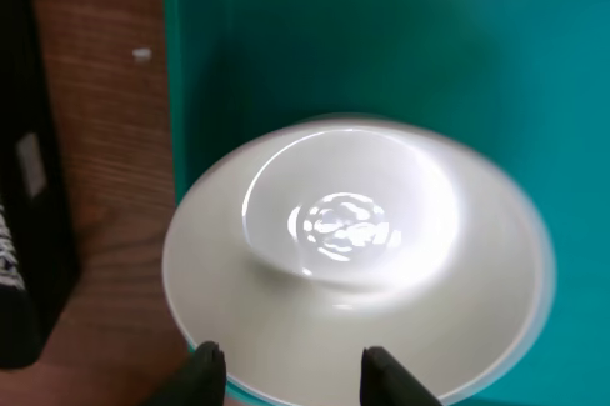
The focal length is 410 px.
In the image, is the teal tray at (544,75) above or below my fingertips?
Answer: above
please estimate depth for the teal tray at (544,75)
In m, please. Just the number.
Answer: 0.134
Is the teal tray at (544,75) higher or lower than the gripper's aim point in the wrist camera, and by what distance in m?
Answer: 0.056 up
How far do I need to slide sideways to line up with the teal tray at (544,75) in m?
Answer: 0.084 right
